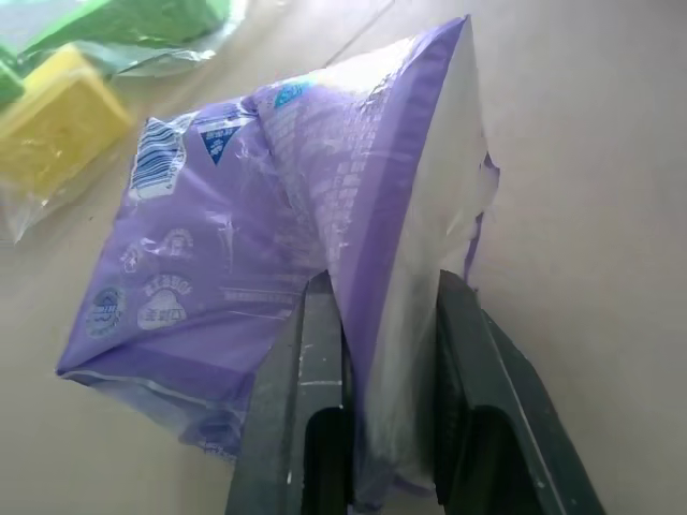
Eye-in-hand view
I need the actual distance from the bagged yellow block seen at x=53, y=129 to the purple packet seen at x=267, y=267, not the on-screen one. Give it in cm. Tell me briefly.
Just about 28.7 cm.
How far back is the bagged yellow block seen at x=53, y=129 relative to the purple packet seen at x=267, y=267, as seen by the camera? Give it in cm. Answer in a sentence.
Depth difference is 19.1 cm.
what is distance between the spot at pixel x=368, y=61 and the spot at pixel x=110, y=156
Give it in cm. Tell me briefly.
approx 29.5 cm
Is the spot at pixel x=104, y=144 further away from the camera than the spot at pixel x=301, y=246?
Yes
How far is the spot at pixel x=443, y=135 away from the spot at pixel x=301, y=246? Give it in cm. Answer in a sentence.
It's about 4.9 cm.
Taking depth into account, what's the distance between the spot at pixel x=104, y=144 and the spot at pixel x=194, y=377? Give it in cm. Tell me briefly.
Close to 29.5 cm.
